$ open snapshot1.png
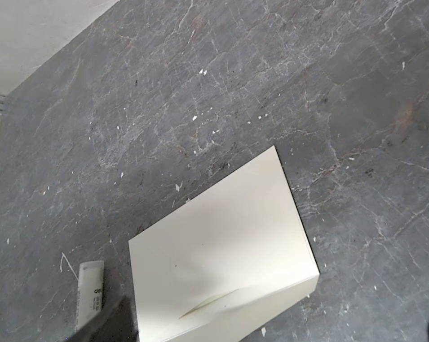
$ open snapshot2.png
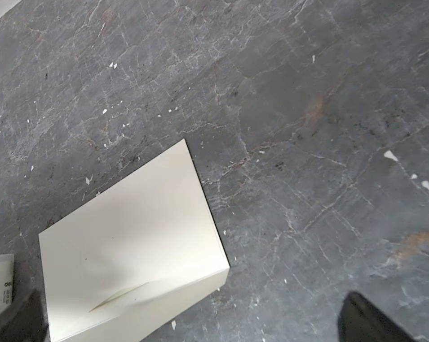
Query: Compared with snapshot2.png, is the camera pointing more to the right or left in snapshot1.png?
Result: Left.
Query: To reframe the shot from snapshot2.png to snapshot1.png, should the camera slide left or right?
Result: Left.
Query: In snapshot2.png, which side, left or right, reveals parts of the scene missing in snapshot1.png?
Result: Right.
